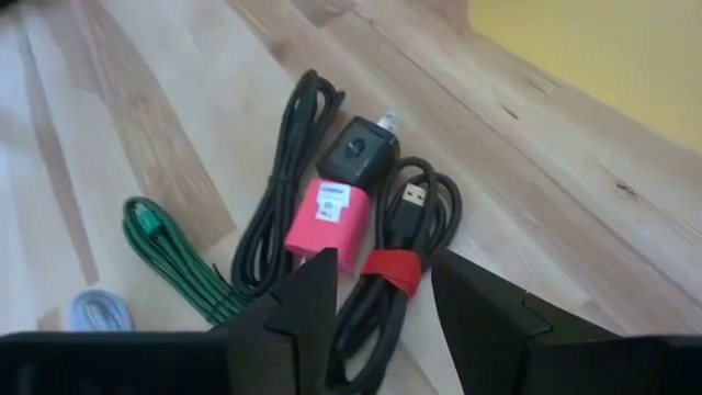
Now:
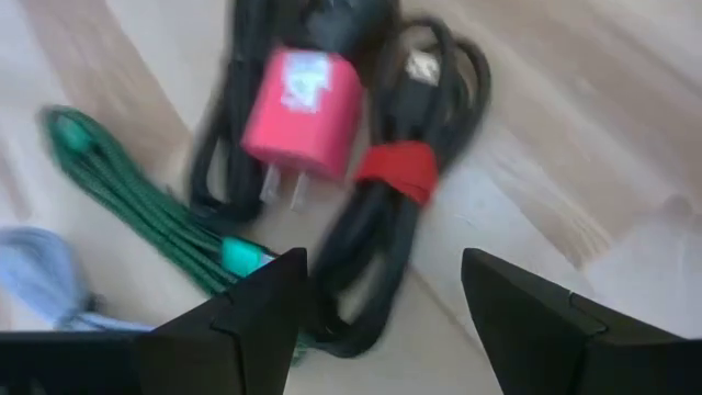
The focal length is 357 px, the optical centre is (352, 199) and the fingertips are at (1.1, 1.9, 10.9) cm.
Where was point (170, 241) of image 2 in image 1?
[218, 311]
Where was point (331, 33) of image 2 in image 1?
[352, 169]
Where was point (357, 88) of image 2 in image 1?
[368, 207]
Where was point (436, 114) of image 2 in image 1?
[422, 229]
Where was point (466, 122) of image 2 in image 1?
[443, 235]
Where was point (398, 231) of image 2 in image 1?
[392, 314]
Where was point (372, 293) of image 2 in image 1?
[371, 359]
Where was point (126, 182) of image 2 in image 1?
[185, 260]
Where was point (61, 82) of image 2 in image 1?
[137, 175]
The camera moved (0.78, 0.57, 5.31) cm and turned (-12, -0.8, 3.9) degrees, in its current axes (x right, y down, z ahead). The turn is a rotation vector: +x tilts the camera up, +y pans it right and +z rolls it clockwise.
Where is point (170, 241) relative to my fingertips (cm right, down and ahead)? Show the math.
Same point in image 1: (218, 311)
Lens distortion: small
Without the rotation = (218, 311) rotated by (12, 0.8, -3.9) degrees = (234, 241)
Shift in x = 234 - 170 = 64 px
Pixels from centre = 234 - 352 = -118 px
Depth = (focal length × move right - pixels from centre × move ahead) / shift = (357 × 0.78 - (-118) × 5.31) / 64 = (278.46 - (-626.58)) / 64 = 905.04 / 64 = 14.1 cm
Right of the camera = (x - centre x) × depth / focal length = (170 - 352) × 14.1 / 357 = -7.2 cm
Down from the camera = (y - centre y) × depth / focal length = (241 - 199) × 14.1 / 357 = 1.7 cm
Offset = (right, down, depth) - fingertips = (-7.2, 1.7, 14.1) - (1.1, 1.9, 10.9) = (-8.3, -0.2, 3.2) cm
If I closed now, would that point be between the fingertips? no
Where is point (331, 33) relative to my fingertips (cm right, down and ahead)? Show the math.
Same point in image 1: (352, 169)
Lens distortion: small
Without the rotation = (352, 169) rotated by (12, 0.8, -3.9) degrees = (352, 91)
Shift in y = 91 - 33 = 58 px
Pixels from centre = 91 - 199 = -108 px
Depth = (focal length × move down - pixels from centre × move ahead) / shift = (357 × 0.57 - (-108) × 5.31) / 58 = (203.49 - (-573.48)) / 58 = 776.97 / 58 = 13.4 cm
Right of the camera = (x - centre x) × depth / focal length = (331 - 352) × 13.4 / 357 = -0.8 cm
Down from the camera = (y - centre y) × depth / focal length = (33 - 199) × 13.4 / 357 = -6.2 cm
Offset = (right, down, depth) - fingertips = (-0.8, -6.2, 13.4) - (1.1, 1.9, 10.9) = (-1.9, -8.1, 2.5) cm
If I closed now, would that point be between the fingertips? no
